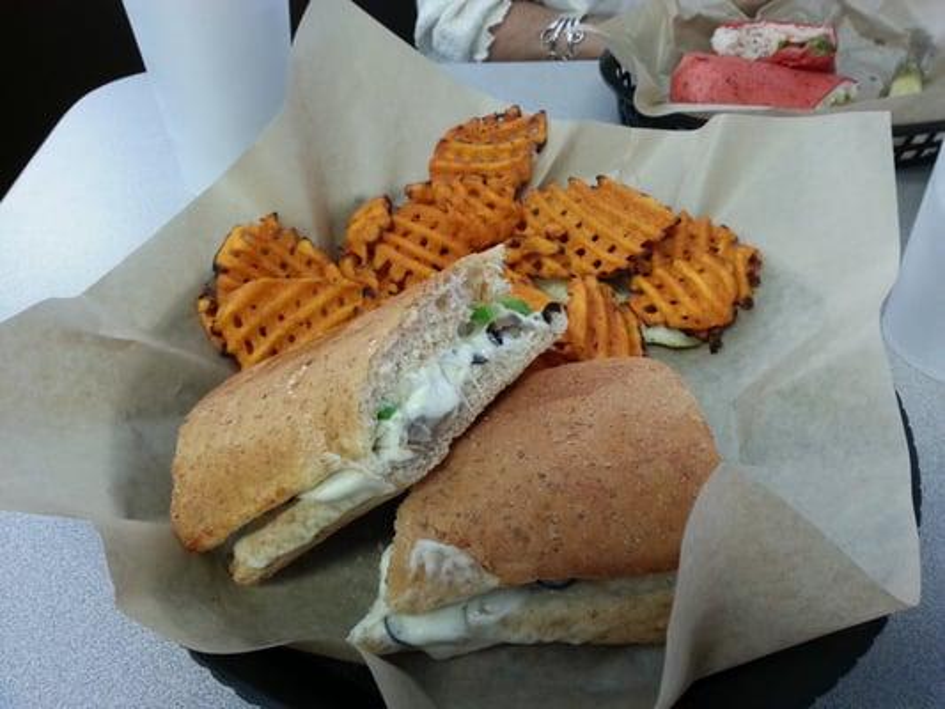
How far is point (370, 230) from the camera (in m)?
0.37
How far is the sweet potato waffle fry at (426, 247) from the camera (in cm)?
36.0
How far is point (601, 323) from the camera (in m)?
0.33
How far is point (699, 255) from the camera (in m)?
0.36
